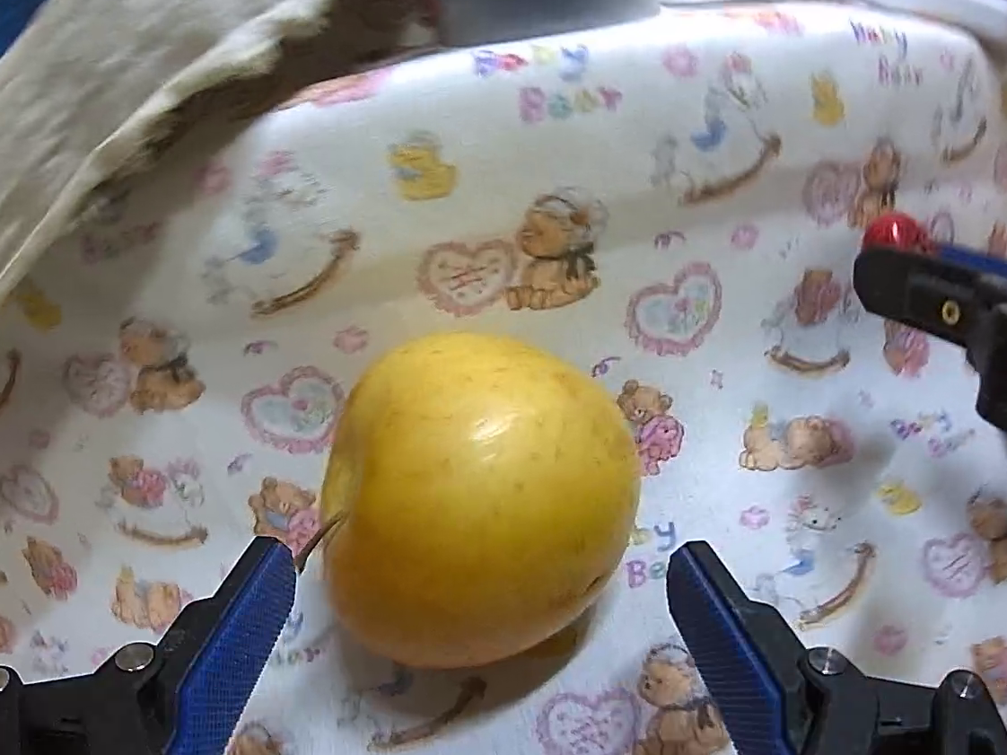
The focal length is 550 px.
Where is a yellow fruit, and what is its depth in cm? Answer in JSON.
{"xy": [481, 478], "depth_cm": 11.3}
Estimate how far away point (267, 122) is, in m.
0.125
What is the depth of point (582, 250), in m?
0.159
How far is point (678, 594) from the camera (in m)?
0.102
